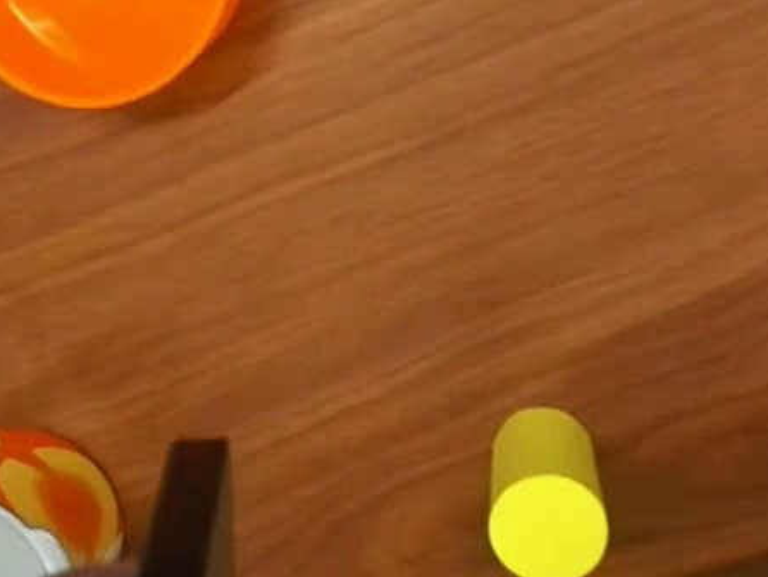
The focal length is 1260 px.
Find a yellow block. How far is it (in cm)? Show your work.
Location: (548, 503)
Endpoints: (491, 496), (601, 496)
Size in the image = 601 - 491 = 110 px
Actual size ≈ 2.8 cm
Distance = focal length × actual size / size in the image = 1260 × 2.8 / 110 = 32.1 cm
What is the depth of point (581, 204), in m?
0.359
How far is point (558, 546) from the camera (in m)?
0.328
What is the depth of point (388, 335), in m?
0.377
